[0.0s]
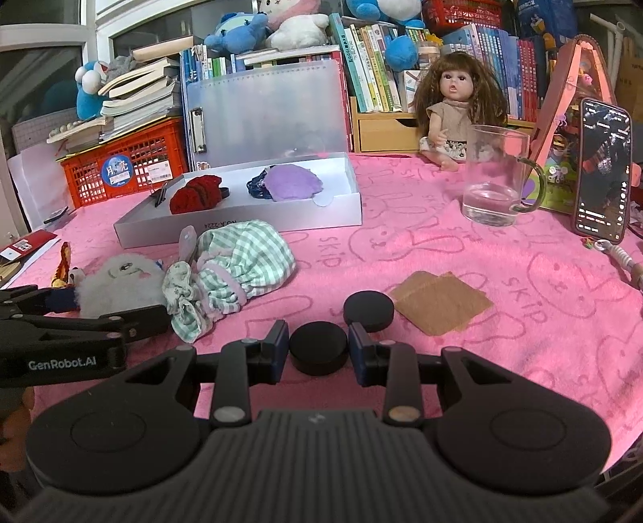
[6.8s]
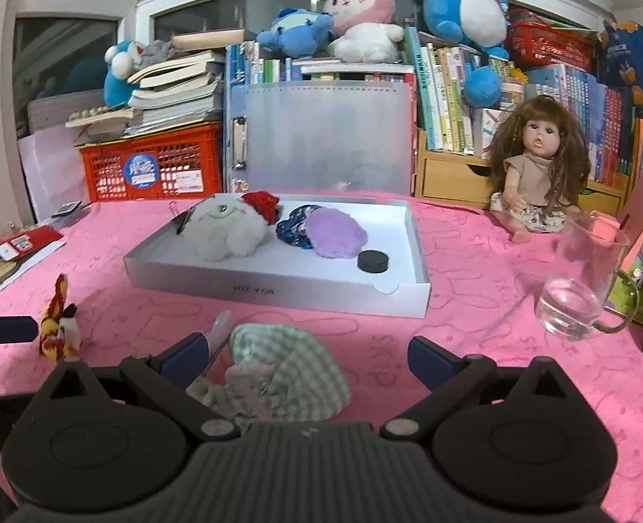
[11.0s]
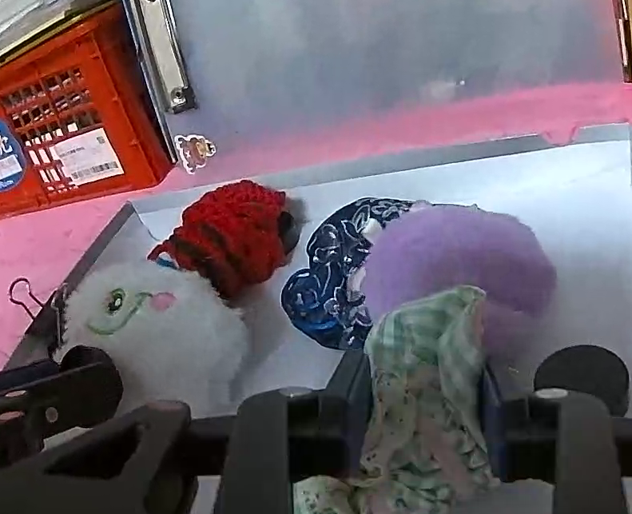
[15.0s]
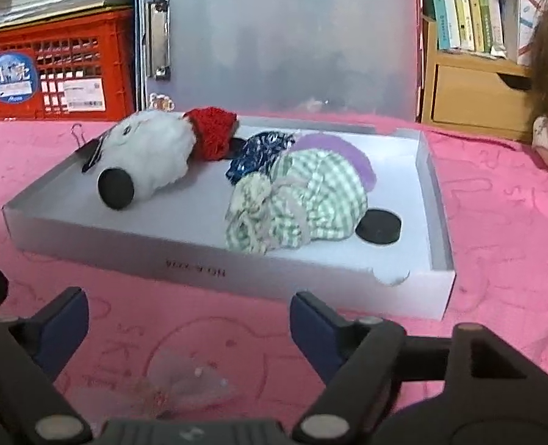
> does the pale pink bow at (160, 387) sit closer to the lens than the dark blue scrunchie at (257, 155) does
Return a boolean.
true
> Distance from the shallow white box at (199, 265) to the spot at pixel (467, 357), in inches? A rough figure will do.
8
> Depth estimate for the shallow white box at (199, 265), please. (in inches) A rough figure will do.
10
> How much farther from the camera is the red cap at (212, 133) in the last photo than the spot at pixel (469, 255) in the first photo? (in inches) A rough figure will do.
7
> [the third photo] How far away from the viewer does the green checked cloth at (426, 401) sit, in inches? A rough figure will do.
5
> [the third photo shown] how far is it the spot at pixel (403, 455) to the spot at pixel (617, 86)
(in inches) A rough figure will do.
12
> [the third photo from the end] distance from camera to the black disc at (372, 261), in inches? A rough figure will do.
13
